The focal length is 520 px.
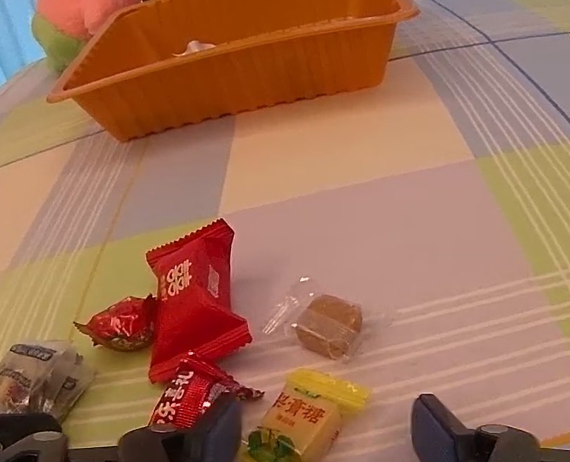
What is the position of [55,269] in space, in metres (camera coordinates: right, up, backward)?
(-0.139, -0.021, -0.299)

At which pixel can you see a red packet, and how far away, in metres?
[192, 305], 0.206 metres

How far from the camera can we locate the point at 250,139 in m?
0.364

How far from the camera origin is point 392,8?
365 millimetres

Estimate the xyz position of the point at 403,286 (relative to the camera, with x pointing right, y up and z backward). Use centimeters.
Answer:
(5.1, -2.3, -22.2)

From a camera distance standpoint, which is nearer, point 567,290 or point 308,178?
point 567,290

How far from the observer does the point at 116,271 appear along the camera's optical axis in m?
0.280

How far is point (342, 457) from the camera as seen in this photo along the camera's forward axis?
0.165 m

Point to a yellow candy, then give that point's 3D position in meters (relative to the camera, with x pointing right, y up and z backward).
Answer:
(301, 426), at (0.005, -0.064, -0.165)

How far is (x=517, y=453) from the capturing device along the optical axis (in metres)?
0.079

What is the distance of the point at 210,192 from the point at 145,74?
0.110 meters

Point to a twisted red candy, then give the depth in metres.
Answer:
(117, 323), 0.218 metres

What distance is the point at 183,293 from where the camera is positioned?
210 mm

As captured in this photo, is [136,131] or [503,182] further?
[136,131]

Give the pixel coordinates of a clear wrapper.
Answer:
[326, 323]

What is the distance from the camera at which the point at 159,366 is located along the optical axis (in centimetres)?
20.8

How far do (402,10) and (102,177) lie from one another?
0.799 ft

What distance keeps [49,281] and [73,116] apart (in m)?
0.272

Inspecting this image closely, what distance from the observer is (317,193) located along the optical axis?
11.48 inches

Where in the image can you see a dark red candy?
[192, 397]

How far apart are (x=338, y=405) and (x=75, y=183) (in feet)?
0.960

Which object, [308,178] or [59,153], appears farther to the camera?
[59,153]
